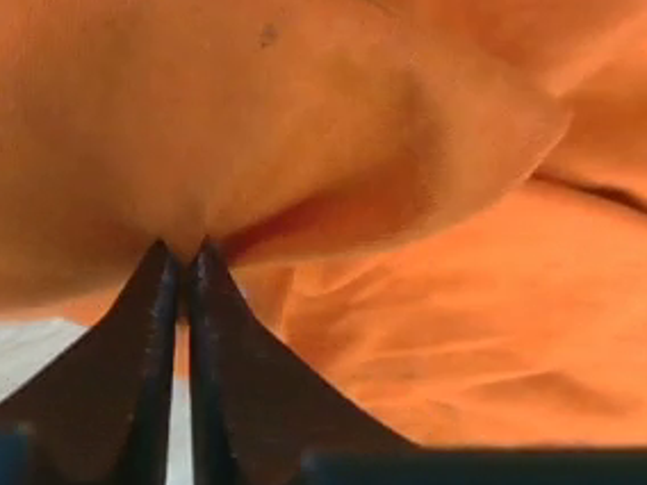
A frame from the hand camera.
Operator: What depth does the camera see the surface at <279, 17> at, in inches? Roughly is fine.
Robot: 5
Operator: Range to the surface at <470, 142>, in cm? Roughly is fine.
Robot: 14
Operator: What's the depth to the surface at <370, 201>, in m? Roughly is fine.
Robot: 0.14
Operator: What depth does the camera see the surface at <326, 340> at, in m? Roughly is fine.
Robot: 0.21
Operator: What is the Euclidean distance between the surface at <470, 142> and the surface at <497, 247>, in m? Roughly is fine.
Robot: 0.06
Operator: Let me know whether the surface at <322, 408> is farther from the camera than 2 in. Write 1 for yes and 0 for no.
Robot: 1
